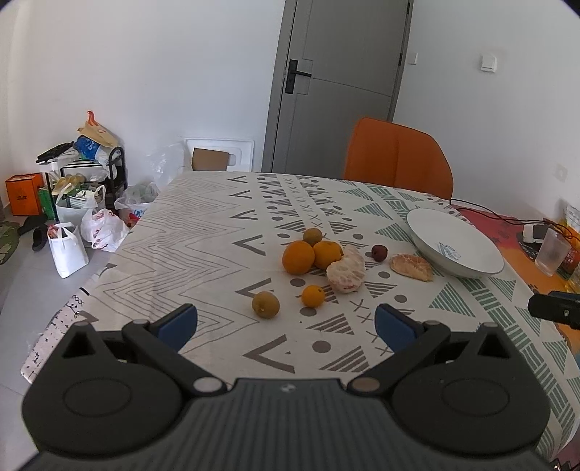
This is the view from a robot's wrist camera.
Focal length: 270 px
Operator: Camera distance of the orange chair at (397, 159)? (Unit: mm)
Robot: I'd estimate 925 mm.
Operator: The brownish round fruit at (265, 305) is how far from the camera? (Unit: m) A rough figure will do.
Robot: The camera is 0.26 m from the brownish round fruit at (265, 305).
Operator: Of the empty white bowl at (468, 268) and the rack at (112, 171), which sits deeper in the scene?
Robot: The rack is the more distant one.
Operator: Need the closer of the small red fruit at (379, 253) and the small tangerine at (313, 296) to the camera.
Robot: The small tangerine, I think.
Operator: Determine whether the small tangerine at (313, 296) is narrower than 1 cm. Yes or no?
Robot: No
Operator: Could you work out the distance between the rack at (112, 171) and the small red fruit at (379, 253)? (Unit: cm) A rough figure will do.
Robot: That's roughly 172 cm.
